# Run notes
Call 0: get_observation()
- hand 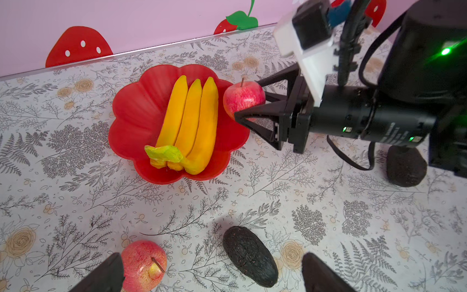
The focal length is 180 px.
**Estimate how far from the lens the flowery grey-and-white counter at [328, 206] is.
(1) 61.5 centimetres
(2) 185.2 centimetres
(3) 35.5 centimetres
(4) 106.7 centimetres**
(3)

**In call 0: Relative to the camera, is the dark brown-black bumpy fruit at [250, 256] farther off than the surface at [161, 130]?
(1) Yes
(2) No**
(2)

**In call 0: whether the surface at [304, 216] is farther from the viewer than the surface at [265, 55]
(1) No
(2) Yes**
(1)

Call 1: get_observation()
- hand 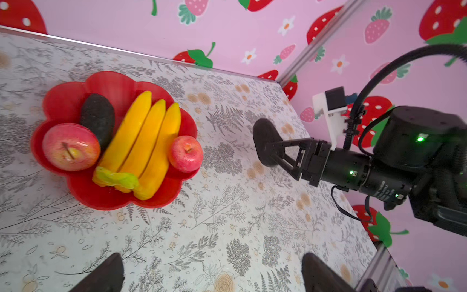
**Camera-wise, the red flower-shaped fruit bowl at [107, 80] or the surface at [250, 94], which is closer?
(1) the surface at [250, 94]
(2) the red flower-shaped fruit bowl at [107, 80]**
(2)

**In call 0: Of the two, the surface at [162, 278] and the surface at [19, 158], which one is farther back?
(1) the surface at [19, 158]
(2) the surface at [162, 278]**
(1)

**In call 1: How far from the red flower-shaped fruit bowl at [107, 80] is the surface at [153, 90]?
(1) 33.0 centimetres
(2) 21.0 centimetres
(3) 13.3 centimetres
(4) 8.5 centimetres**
(4)

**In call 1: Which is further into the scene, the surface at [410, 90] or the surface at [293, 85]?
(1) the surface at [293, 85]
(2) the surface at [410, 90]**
(1)

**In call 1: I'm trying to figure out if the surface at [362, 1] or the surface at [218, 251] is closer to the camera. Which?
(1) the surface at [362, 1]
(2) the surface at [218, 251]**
(2)

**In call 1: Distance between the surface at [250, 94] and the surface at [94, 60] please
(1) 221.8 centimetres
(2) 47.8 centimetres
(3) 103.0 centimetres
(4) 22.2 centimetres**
(2)

